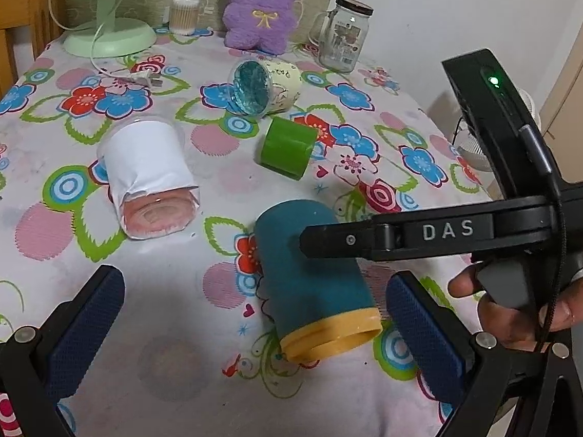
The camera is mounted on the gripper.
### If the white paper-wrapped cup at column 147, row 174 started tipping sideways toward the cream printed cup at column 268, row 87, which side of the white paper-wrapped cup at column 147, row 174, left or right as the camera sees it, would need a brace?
right

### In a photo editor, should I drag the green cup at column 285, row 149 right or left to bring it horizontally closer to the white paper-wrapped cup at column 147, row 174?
left

